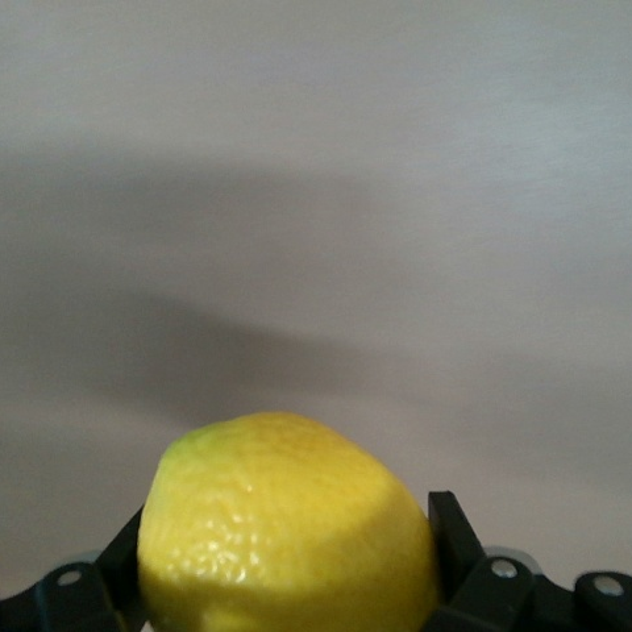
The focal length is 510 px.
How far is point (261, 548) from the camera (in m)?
0.115
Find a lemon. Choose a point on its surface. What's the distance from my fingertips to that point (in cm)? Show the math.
Where the fingertips would meet: at (304, 503), depth ≈ 16.4 cm
Lemon: at (277, 529), depth ≈ 11.7 cm
Ahead = object depth - fingertip depth = 11.7 - 16.4 = -4.7 cm
Right of the fingertips ≈ -0.3 cm
Down from the fingertips ≈ -1.1 cm
Straight-line distance = √(ahead² + right² + down²) = √((-4.7)² + (-0.3)² + (-1.1)²) = 4.8 cm
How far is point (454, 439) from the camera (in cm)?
26.2
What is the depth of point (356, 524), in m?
0.124
